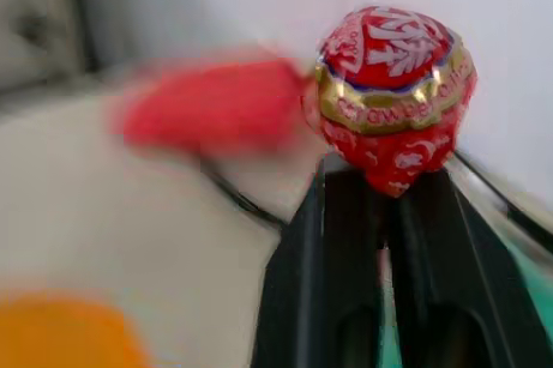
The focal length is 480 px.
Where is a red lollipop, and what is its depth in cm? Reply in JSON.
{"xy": [390, 94], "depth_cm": 6.7}
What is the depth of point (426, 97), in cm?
6.8
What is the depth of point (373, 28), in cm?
7.2
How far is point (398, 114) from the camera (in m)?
0.068
